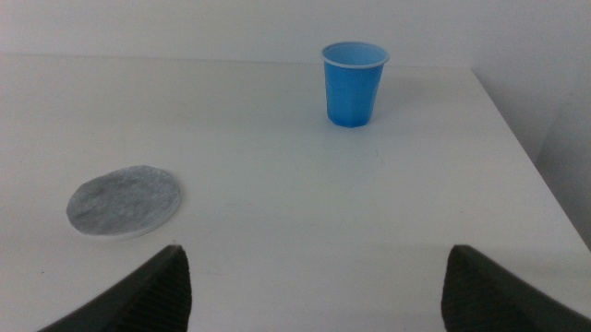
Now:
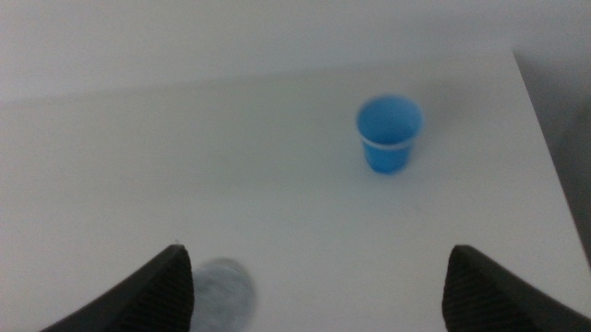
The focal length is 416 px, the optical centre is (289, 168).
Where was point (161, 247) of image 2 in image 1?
[85, 156]
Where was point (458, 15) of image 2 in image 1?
[424, 23]
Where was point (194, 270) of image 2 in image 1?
[115, 173]
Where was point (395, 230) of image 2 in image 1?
[351, 163]
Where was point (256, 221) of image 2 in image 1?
[200, 146]
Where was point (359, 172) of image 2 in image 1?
[319, 124]
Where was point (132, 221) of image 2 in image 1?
[62, 136]
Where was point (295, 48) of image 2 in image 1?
[274, 33]
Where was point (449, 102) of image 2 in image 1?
[413, 93]
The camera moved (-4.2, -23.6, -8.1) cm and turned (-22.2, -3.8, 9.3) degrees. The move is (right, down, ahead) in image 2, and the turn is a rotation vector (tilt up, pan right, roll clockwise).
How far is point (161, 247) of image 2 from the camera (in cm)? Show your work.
Same point in image 1: (85, 156)
Lens distortion: small
With the camera's turn undone = (85, 156) rotated by (22.2, 3.8, -9.3) degrees = (92, 22)
Parallax in y = 22 - 247 = -225 px
Pixels from centre = 22 - 168 = -146 px
Depth = (focal length × move down - pixels from centre × move ahead) / parallax = (416 × (-23.6) - (-146) × (-8.1)) / (-225) = (-9817.6 - 1182.6) / (-225) = -11000.2 / (-225) = 48.9 cm
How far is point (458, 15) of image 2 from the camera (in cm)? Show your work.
Same point in image 1: (424, 23)
Lens distortion: small
With the camera's turn undone = (424, 23) rotated by (22.2, 3.8, -9.3) degrees = (449, -239)
Parallax in y = -239 - 15 = -254 px
Pixels from centre = -239 - 168 = -407 px
Depth = (focal length × move down - pixels from centre × move ahead) / parallax = (416 × (-23.6) - (-407) × (-8.1)) / (-254) = (-9817.6 - 3296.7) / (-254) = -13114.3 / (-254) = 51.6 cm
